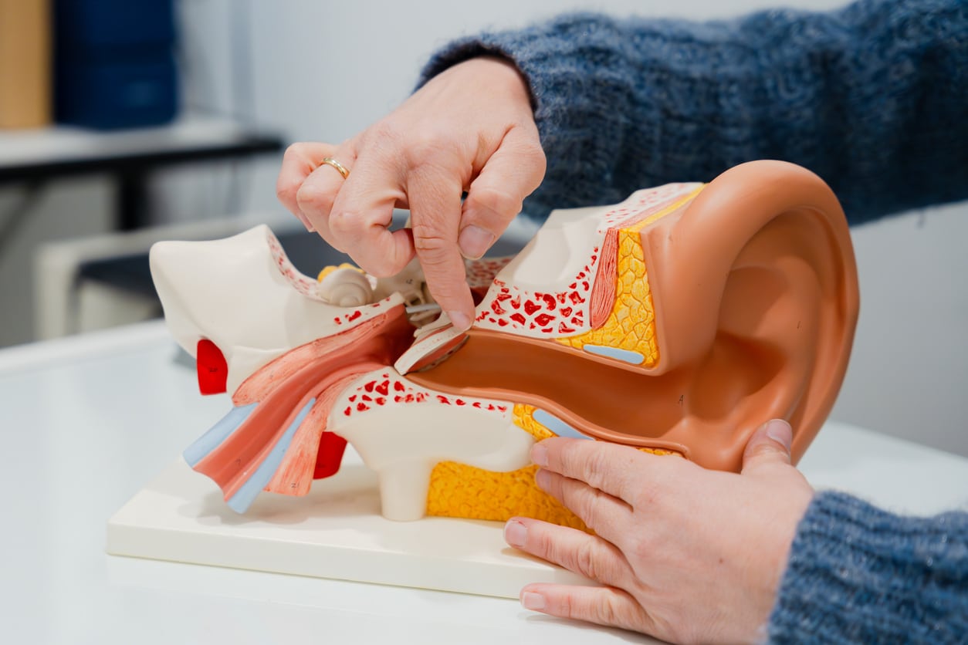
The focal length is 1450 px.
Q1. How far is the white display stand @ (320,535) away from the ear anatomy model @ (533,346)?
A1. 0.139 meters.

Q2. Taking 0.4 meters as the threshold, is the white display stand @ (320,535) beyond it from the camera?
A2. Yes.

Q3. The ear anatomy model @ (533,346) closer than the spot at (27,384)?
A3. Yes.

